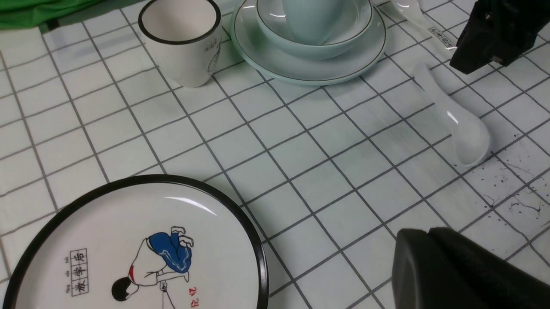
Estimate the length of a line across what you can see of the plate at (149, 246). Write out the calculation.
Real size ≈ 17.7 cm
Edges: (31, 242), (260, 242)
Size in pixels = 260 − 31 = 229 px
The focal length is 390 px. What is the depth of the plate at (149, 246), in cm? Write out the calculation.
Distance = focal length × real size ÷ size in pixels = 390 × 17.7 ÷ 229 = 30.1 cm
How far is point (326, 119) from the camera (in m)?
0.405
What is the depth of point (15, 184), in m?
0.352
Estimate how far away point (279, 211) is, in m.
0.347
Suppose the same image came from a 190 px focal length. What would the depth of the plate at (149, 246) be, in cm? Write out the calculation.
Distance = focal length × real size ÷ size in pixels = 190 × 17.7 ÷ 229 = 14.7 cm
